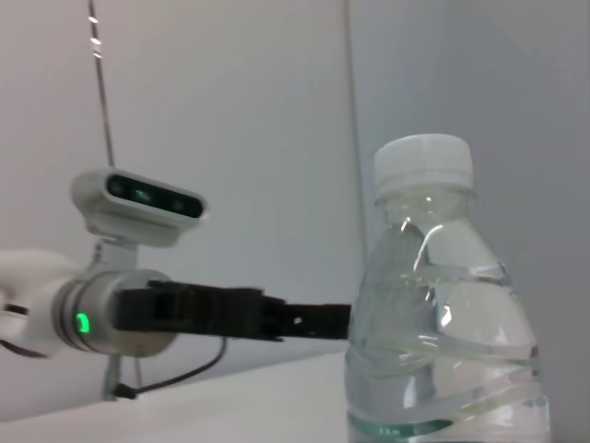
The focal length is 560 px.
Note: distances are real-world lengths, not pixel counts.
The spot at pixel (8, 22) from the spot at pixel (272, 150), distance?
37.3 centimetres
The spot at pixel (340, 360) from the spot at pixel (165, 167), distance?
39.4 centimetres
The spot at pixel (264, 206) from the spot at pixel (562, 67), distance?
45.0 centimetres
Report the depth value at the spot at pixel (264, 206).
83.6 centimetres
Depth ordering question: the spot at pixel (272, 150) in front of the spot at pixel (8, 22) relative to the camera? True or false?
false
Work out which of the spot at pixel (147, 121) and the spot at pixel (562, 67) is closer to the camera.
the spot at pixel (562, 67)
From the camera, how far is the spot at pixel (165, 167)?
78.5 centimetres
